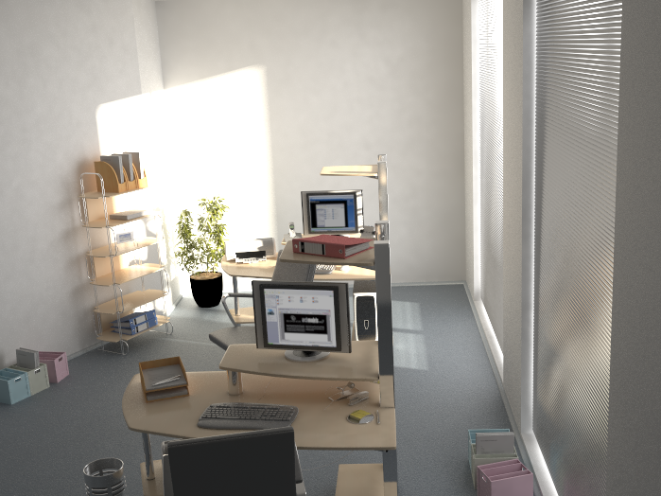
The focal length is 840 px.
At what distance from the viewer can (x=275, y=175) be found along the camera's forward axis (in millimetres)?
8630

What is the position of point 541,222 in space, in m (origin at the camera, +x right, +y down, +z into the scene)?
(1.18, -0.14, 4.70)

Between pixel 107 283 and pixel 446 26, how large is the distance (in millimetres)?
4040

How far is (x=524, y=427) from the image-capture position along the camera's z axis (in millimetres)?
5263

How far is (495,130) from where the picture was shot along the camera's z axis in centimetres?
647

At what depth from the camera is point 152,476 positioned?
447 cm

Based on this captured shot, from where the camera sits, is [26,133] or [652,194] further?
[26,133]

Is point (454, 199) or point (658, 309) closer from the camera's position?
point (658, 309)

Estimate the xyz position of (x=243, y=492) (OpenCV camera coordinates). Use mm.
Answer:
(-348, 978, 3338)

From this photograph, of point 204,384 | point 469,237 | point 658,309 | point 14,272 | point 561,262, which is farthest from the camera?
point 469,237

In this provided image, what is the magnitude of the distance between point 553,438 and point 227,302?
464cm

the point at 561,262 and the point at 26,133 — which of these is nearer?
the point at 561,262

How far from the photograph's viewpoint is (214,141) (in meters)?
8.58

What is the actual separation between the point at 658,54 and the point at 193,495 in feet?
7.57

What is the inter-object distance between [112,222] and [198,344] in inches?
50.7

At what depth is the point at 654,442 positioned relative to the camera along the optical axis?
254 centimetres

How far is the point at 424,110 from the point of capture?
8385mm

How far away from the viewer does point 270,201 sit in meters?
8.70

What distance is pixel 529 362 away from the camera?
5.16 m

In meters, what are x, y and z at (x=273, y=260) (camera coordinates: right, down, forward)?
(-0.48, 0.11, 7.15)

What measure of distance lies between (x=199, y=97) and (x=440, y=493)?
5148mm

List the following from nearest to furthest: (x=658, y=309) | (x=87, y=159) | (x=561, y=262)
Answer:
(x=658, y=309) → (x=561, y=262) → (x=87, y=159)

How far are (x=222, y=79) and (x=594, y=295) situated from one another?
569cm
